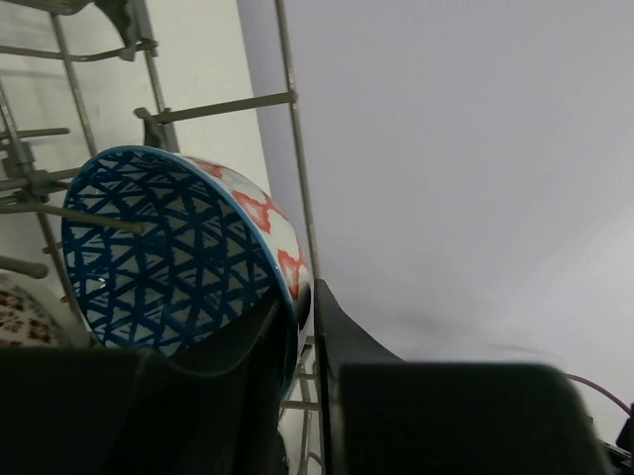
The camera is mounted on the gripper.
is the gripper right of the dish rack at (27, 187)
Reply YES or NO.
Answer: YES
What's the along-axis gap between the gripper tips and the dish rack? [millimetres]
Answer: about 63mm
